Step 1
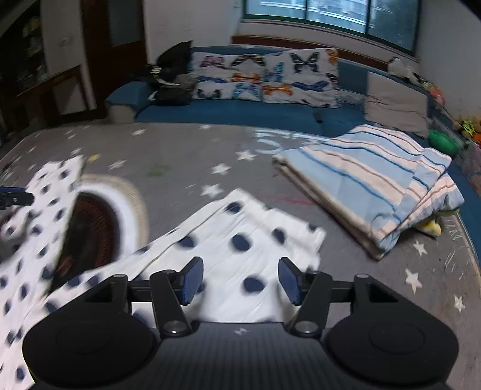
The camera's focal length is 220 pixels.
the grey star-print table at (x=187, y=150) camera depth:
352 millimetres
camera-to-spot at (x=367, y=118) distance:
1402 millimetres
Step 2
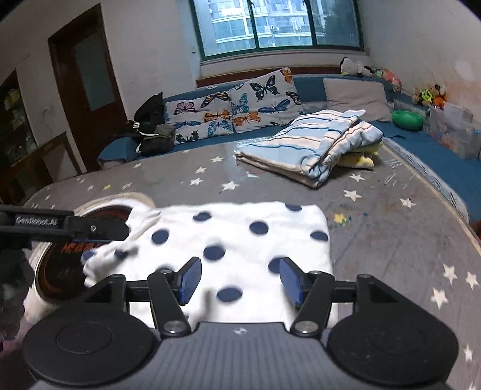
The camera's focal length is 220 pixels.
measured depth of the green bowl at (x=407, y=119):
1260 millimetres
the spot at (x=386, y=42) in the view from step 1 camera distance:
1587 millimetres
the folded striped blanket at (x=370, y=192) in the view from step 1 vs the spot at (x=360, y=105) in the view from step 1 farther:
the spot at (x=360, y=105) in the view from step 1
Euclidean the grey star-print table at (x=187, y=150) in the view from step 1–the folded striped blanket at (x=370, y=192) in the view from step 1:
278 millimetres
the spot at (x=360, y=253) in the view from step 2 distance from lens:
218 millimetres
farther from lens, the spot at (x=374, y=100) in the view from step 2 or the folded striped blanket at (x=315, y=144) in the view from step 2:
the spot at (x=374, y=100) in the view from step 2
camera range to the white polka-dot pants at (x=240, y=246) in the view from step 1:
215 millimetres
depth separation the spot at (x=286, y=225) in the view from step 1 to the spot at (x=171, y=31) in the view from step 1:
1270 millimetres
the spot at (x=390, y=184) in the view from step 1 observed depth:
214 millimetres
